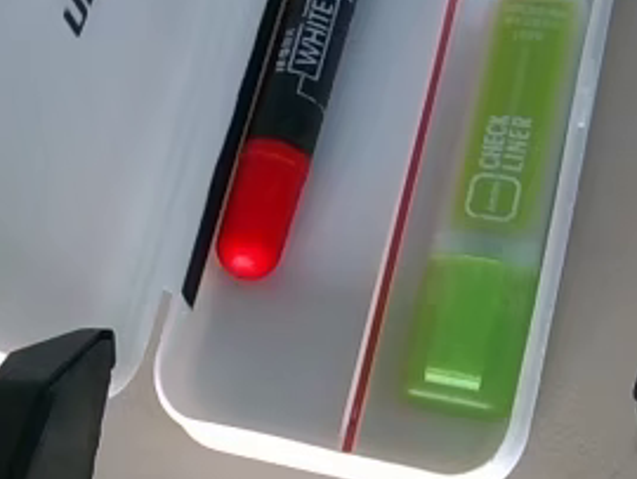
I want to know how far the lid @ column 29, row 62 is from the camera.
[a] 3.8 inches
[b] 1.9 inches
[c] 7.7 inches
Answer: c
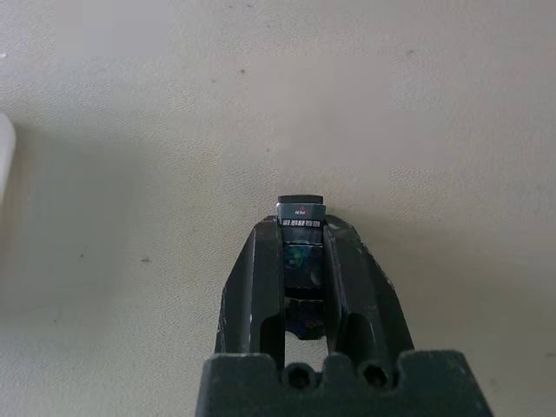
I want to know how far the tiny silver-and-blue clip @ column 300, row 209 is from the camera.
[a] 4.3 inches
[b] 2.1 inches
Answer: a
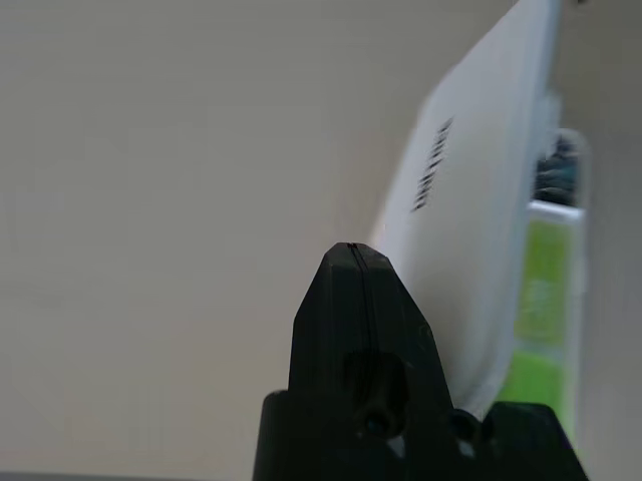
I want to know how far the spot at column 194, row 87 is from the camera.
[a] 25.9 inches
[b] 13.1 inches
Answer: b
